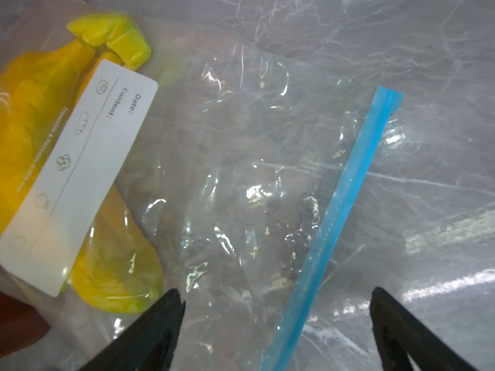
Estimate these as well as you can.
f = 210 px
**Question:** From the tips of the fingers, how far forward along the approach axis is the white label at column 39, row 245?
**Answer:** 4 cm.

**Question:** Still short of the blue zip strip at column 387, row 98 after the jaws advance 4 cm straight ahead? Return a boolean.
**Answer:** True

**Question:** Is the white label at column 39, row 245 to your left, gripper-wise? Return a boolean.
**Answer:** True

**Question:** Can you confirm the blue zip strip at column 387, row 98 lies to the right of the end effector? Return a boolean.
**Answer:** True

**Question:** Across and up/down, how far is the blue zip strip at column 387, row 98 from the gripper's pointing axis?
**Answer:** 7 cm right / 7 cm up.

